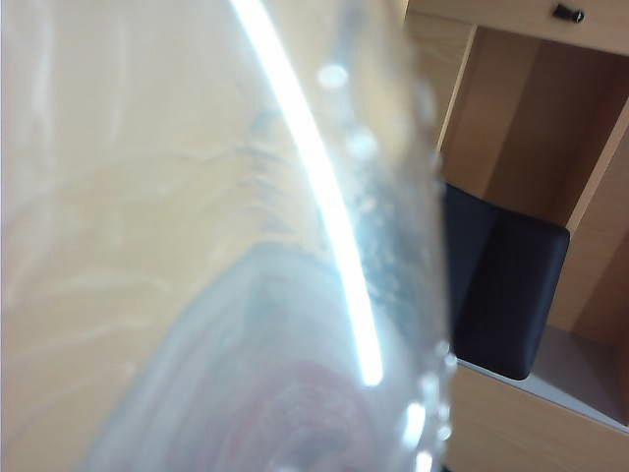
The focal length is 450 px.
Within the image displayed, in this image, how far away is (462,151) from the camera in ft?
4.911

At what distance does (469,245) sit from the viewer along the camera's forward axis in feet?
3.413

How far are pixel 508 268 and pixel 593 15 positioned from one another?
672mm

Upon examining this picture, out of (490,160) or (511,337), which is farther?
(490,160)

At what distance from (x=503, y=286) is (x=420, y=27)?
0.711 metres

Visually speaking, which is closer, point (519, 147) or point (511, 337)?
point (511, 337)

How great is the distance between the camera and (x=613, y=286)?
145.9cm

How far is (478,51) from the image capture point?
136.7 centimetres

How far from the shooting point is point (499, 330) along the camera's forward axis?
1.035 meters

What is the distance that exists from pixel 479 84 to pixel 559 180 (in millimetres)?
395

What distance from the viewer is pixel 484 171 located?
149.4cm

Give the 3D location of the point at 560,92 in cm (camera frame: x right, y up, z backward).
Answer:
(70.9, 41.7, -132.3)

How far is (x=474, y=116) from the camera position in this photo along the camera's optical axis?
144.1cm

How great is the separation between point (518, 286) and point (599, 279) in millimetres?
657

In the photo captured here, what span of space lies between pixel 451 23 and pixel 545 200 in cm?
64.7

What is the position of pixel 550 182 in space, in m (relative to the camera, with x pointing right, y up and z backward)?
(0.732, 0.166, -1.425)

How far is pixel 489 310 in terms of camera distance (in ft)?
3.409

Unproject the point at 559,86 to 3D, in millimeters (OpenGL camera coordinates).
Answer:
(703, 436, -1318)

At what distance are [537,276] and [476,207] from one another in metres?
0.200

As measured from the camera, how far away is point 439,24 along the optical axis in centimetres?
118.6
